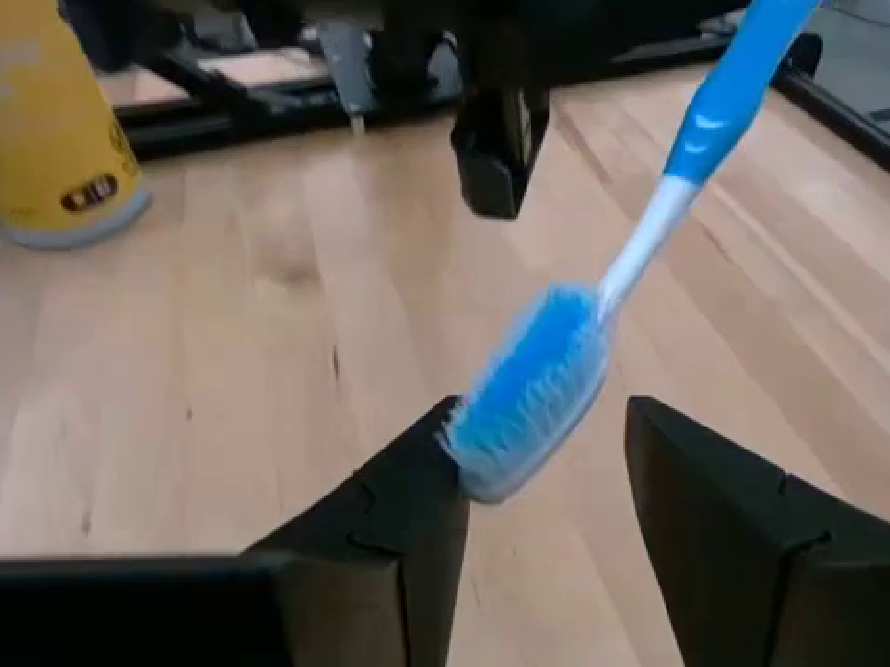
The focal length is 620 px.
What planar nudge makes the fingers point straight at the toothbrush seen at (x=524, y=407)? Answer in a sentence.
You point straight at the toothbrush seen at (x=524, y=407) after moving 0.3 in left and 0.5 in up.
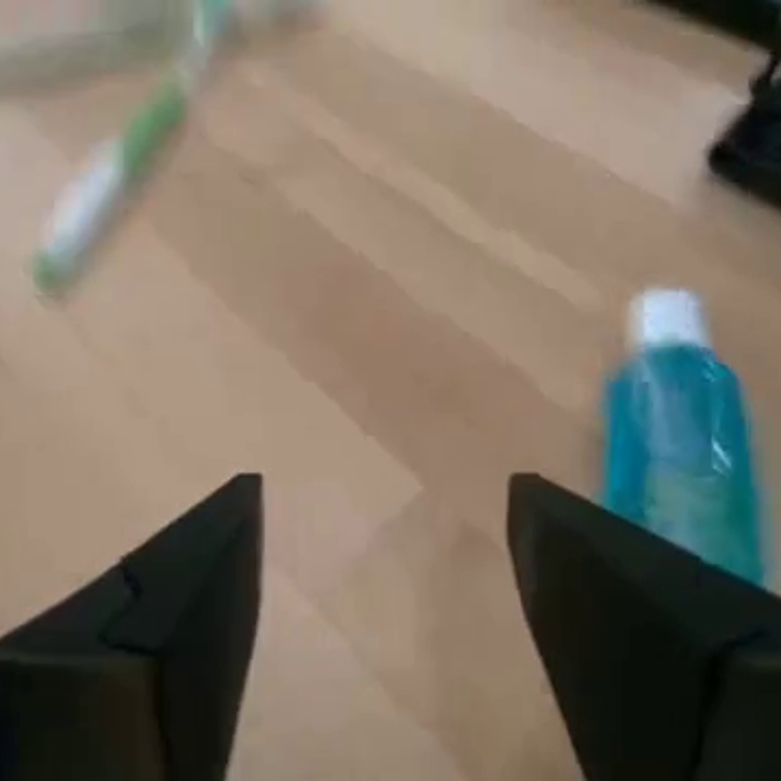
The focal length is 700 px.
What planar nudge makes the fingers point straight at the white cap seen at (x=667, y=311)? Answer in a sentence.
You point straight at the white cap seen at (x=667, y=311) after moving 3.6 in right and 0.1 in up.
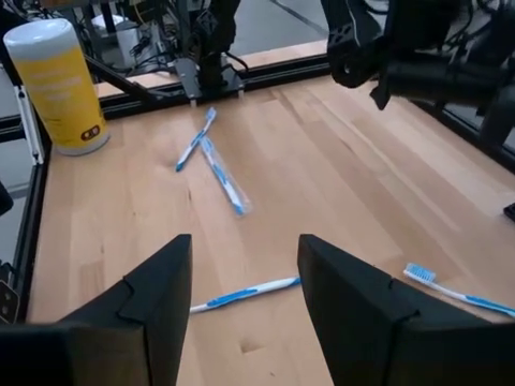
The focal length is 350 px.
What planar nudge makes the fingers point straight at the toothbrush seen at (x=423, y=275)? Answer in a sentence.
You point straight at the toothbrush seen at (x=423, y=275) after moving 9.2 in right and 7.2 in down.
